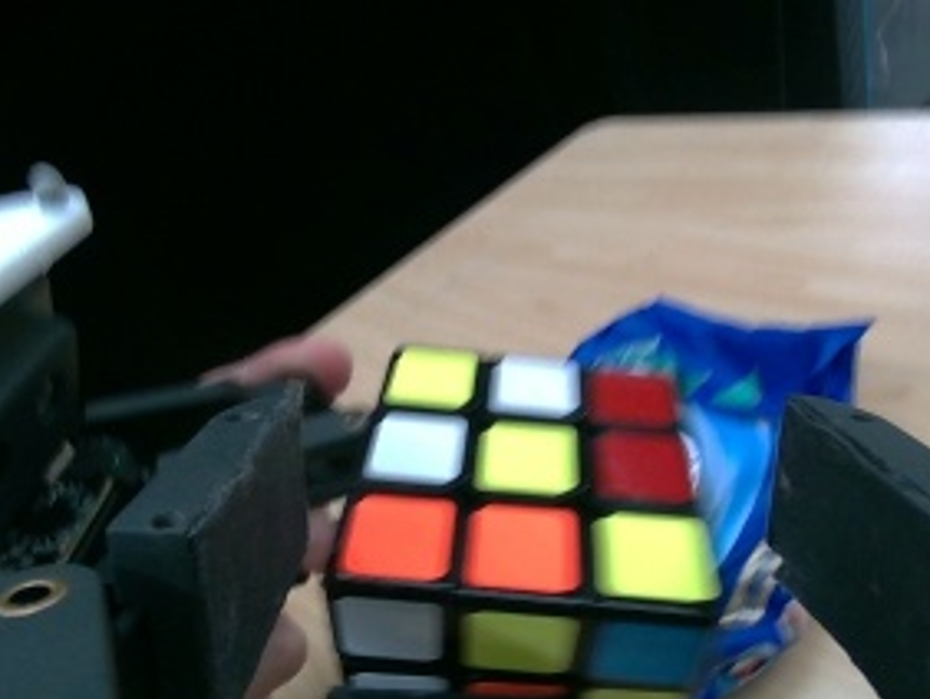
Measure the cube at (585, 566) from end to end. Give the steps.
Actual size ≈ 5.5 cm
Edge pixels: (350, 496), (717, 606)
Apparent size = sqrt((717 - 350)^2 + (606 - 496)^2) = 383 px
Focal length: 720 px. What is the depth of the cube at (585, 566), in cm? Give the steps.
Depth = focal length * actual size / apparent size = 720 * 5.5 / 383 = 10.3 cm
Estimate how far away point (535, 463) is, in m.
0.117
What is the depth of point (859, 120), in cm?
47.4
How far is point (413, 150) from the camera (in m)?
1.217
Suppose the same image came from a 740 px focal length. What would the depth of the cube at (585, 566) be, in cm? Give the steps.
Depth = focal length * actual size / apparent size = 740 * 5.5 / 383 = 10.6 cm
